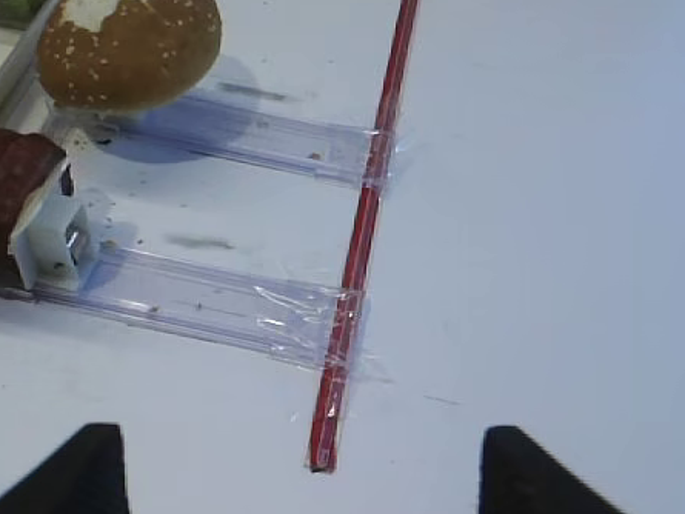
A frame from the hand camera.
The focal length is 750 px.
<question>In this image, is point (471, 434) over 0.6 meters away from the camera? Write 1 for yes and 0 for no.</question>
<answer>0</answer>
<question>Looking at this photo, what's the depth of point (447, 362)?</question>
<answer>0.332 meters.</answer>
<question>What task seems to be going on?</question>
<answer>The robot seems to be handling burger ingredients, perhaps to assemble a burger.</answer>
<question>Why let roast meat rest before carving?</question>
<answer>To keep it juicy</answer>
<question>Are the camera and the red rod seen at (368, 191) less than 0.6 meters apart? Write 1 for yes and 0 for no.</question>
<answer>1</answer>
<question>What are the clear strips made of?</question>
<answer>Plastic</answer>
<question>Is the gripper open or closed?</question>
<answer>The gripper is open, with its two fingers wide apart.</answer>
